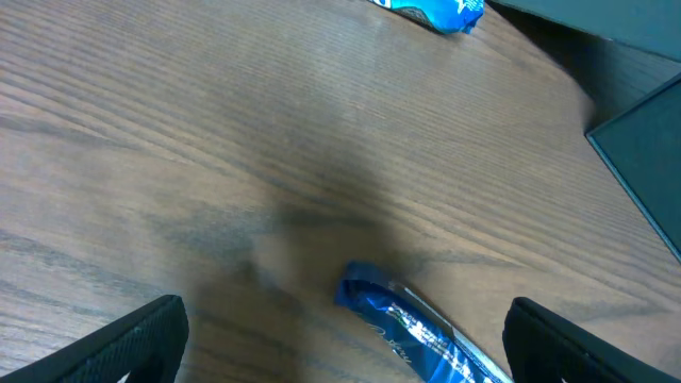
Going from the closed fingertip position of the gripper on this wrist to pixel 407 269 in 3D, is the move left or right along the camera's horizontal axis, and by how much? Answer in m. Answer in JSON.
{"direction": "right", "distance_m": 0.040}

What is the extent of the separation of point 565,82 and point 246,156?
289 millimetres

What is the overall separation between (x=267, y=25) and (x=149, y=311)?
0.23 m

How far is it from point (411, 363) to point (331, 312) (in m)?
0.05

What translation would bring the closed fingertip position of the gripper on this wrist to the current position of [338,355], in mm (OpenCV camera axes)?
(-1, 53, 88)

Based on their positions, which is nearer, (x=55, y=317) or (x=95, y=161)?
(x=55, y=317)

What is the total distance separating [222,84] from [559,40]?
1.036ft

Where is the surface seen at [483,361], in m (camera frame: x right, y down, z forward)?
(0.077, 0.093, 0.188)

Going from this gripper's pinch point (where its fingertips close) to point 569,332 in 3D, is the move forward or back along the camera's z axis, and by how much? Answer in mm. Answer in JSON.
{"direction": "back", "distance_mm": 24}

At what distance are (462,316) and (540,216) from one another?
0.10 metres

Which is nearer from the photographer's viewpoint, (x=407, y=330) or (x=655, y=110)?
(x=407, y=330)

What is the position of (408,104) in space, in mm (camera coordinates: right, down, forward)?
(49, -65, 257)

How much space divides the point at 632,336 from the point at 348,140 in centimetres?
23.1

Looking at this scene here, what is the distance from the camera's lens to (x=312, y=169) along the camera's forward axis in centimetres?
21.9

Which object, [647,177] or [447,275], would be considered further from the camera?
[647,177]

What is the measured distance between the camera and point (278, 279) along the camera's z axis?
0.19 metres

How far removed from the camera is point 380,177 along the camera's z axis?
0.750 ft

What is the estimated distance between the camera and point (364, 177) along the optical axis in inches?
8.89

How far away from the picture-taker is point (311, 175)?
0.714 ft

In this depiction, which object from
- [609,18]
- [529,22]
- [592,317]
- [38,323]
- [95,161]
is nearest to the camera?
[38,323]

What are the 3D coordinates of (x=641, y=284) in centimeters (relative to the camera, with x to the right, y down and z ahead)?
(21.5, 6.6, 24.6)

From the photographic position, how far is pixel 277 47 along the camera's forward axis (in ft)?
0.81

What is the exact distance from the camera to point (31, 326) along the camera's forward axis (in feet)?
0.52

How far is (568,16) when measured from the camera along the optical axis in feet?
0.89

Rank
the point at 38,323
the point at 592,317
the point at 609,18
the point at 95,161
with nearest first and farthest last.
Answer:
1. the point at 38,323
2. the point at 95,161
3. the point at 592,317
4. the point at 609,18

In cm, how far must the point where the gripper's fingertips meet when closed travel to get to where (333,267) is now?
10.5

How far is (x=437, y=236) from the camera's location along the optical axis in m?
0.22
